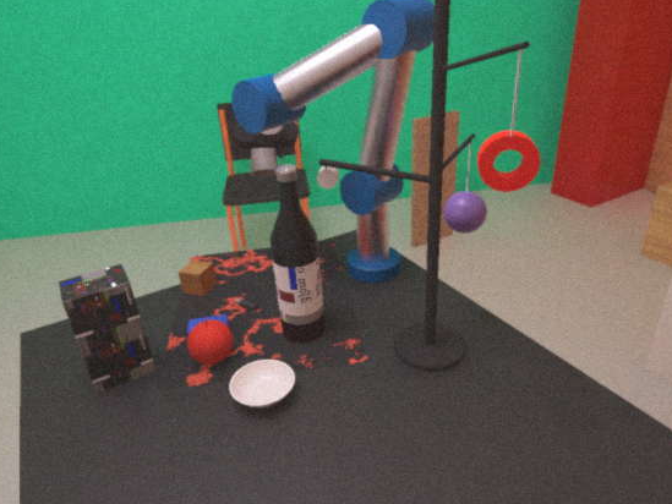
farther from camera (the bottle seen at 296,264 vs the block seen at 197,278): The block.
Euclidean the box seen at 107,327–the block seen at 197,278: 26.1 cm.
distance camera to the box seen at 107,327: 73.6 cm.
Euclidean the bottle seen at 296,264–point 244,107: 27.7 cm.
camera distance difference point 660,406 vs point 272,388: 97.4 cm.
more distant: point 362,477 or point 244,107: Point 244,107.
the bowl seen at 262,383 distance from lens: 76.1 cm.
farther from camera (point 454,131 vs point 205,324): Point 454,131.
